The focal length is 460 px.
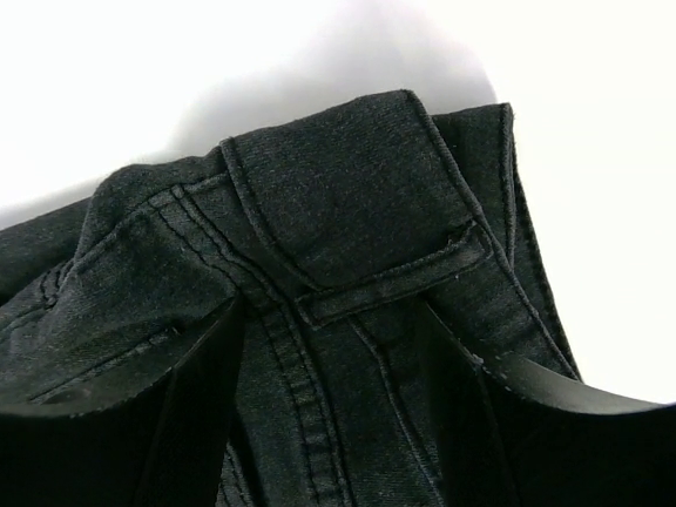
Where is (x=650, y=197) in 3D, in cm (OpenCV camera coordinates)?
(9.6, -1.7, 13.9)

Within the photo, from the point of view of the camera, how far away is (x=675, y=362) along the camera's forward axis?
152 millimetres

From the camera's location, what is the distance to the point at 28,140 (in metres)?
0.162

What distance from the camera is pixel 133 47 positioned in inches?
5.88

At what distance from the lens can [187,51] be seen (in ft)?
0.481

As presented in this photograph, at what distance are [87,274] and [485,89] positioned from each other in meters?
0.131

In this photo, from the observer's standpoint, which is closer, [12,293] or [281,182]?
[281,182]

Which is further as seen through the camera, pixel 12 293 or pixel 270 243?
pixel 12 293

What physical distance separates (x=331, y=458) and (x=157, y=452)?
0.075m

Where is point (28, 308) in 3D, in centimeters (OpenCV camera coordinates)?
(-10.2, 1.8, 14.9)

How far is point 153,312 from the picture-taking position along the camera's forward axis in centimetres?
13.8

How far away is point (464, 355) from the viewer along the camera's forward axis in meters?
0.098

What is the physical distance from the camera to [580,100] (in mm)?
135

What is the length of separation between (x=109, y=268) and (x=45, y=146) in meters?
0.064

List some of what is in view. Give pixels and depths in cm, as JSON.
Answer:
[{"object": "bunched waistband", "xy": [347, 187], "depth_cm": 12.9}]

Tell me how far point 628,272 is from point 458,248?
0.205 feet

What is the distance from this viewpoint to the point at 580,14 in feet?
0.425
